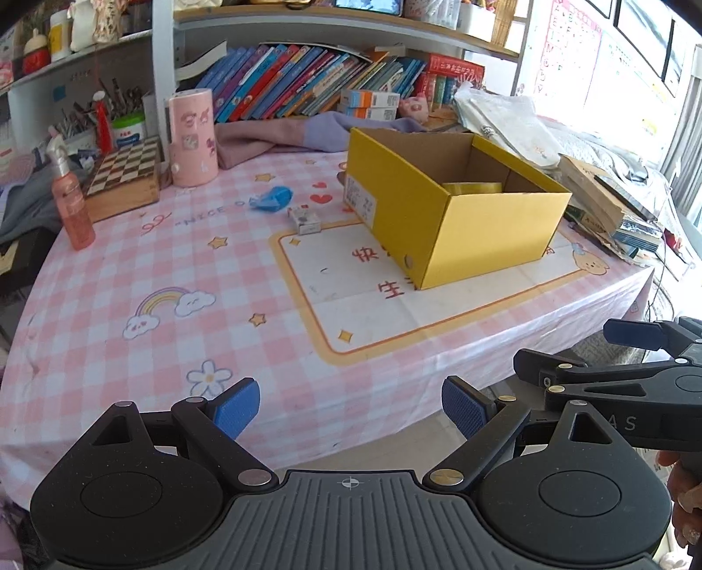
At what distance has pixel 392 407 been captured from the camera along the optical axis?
1.097ft

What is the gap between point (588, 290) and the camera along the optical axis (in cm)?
41.0

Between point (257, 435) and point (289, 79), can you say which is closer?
point (257, 435)

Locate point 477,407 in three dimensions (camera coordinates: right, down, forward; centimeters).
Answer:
(4.4, 3.7, 10.6)

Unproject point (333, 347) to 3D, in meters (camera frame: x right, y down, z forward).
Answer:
(-0.017, 0.040, 0.293)

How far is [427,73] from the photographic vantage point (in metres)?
0.765

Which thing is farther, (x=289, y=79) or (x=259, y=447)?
(x=289, y=79)

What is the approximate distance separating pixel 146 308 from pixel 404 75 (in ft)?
2.760

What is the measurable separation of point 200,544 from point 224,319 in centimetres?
28.1

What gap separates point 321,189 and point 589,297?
1.520ft

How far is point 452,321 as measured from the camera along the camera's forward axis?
13.09 inches

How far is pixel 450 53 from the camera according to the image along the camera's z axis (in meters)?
0.878

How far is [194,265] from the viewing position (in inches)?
13.85

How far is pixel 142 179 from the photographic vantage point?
0.412 m

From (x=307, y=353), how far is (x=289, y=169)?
1.336 feet

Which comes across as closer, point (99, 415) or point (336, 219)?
point (99, 415)

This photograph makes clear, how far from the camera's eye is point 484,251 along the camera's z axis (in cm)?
35.7
